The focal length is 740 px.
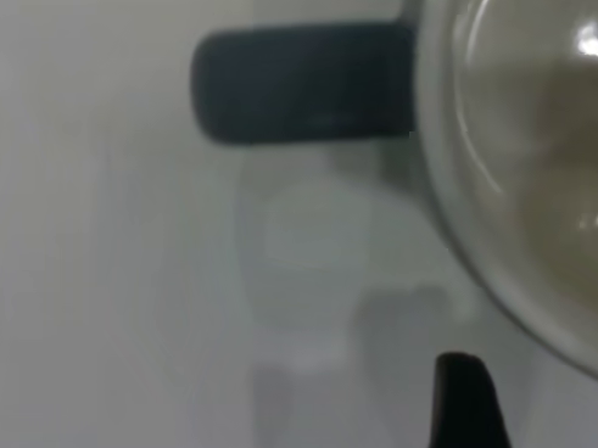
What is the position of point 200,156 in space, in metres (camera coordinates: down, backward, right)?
(-0.019, -0.212, -0.028)

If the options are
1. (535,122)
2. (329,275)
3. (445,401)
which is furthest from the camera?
(329,275)

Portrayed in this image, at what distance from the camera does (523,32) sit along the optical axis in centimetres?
18.6

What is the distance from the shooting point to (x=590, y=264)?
7.45 inches

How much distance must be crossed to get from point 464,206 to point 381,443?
7.3cm

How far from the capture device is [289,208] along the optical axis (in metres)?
0.208

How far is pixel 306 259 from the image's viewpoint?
209 millimetres

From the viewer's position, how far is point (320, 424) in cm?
21.6

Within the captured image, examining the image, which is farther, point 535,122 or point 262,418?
point 262,418

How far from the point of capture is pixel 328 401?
21.5 cm

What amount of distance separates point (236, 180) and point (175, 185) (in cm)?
1.8

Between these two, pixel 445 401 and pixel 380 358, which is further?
pixel 380 358

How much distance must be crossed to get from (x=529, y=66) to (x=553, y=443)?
0.102 m

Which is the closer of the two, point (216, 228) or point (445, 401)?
point (445, 401)

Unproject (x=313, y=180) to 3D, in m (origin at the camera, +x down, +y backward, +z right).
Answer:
(-0.012, -0.205, 0.004)

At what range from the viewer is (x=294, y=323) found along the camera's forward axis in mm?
213

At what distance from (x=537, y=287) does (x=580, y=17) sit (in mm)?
69

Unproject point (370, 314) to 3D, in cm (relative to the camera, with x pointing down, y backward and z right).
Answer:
(2.5, -20.7, 2.0)

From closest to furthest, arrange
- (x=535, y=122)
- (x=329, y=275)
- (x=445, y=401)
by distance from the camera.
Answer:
1. (x=445, y=401)
2. (x=535, y=122)
3. (x=329, y=275)

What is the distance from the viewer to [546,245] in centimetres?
19.2

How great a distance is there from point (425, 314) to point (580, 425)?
0.051 meters

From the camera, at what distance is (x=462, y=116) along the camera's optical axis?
192 millimetres
